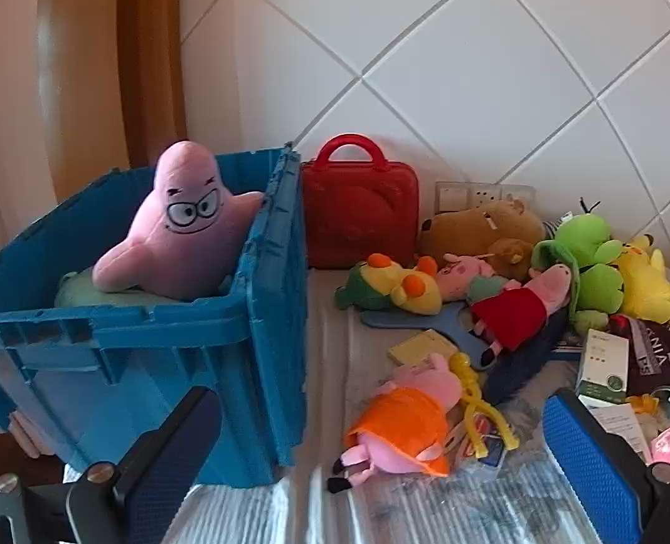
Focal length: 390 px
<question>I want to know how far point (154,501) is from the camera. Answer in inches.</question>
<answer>2.9 inches</answer>
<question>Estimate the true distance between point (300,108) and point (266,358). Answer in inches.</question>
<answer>29.1 inches</answer>
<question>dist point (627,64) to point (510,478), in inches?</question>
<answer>39.2 inches</answer>
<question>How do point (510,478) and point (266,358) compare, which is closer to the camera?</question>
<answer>Point (266,358)</answer>
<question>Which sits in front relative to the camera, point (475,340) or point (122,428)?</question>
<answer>Point (122,428)</answer>
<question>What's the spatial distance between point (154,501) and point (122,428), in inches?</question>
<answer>13.7 inches</answer>
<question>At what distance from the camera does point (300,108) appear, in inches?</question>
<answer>33.9 inches</answer>
